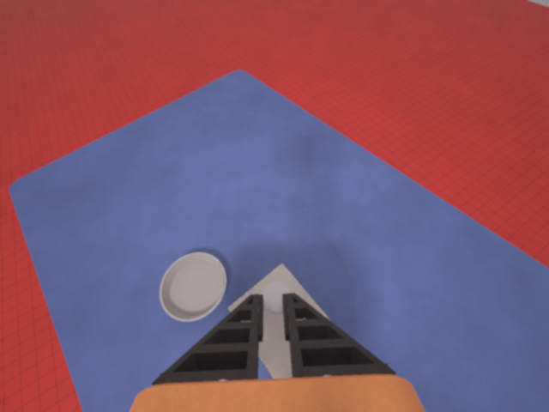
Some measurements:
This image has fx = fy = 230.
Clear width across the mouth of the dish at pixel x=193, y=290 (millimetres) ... 51
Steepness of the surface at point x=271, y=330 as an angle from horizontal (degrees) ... 0
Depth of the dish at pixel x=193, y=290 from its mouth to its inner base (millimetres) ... 9
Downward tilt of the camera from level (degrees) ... 60
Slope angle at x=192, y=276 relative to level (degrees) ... 0
